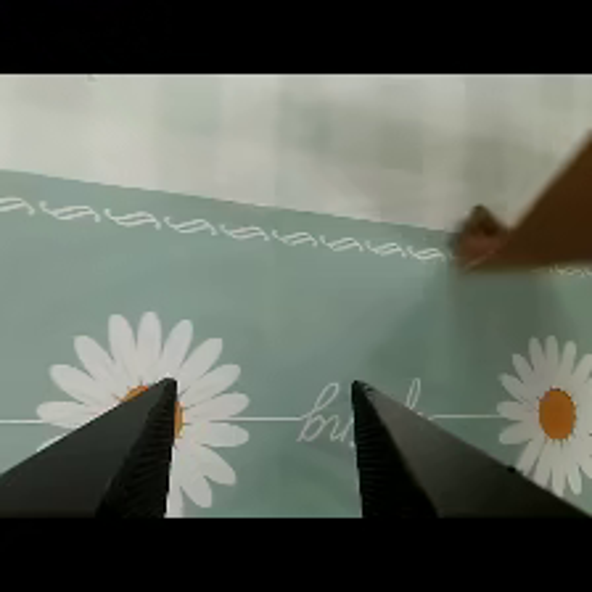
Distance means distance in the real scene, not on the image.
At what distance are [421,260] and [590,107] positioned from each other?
0.752 feet

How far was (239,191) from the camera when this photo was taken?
39.2 cm

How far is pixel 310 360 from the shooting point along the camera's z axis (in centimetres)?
39.6

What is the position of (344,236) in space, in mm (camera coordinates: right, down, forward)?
(45, -46, 420)

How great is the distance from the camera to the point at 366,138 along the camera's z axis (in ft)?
1.43

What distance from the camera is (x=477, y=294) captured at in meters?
0.46

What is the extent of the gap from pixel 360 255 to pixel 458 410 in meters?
0.13

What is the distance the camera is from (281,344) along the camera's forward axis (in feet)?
1.28

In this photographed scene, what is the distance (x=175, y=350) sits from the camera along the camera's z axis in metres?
0.36

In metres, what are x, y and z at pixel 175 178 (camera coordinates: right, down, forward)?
(-0.059, -0.076, 0.376)

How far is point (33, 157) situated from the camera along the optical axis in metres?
0.34

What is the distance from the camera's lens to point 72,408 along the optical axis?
33.5cm

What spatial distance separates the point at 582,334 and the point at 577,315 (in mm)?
15

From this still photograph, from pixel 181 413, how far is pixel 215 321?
57 mm

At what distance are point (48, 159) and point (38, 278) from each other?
0.07m

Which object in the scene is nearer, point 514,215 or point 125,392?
point 125,392

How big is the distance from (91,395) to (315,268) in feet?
0.52

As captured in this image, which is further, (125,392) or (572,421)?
(572,421)

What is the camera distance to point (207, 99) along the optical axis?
15.34 inches

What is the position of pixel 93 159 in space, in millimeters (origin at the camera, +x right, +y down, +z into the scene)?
(-102, -83, 357)
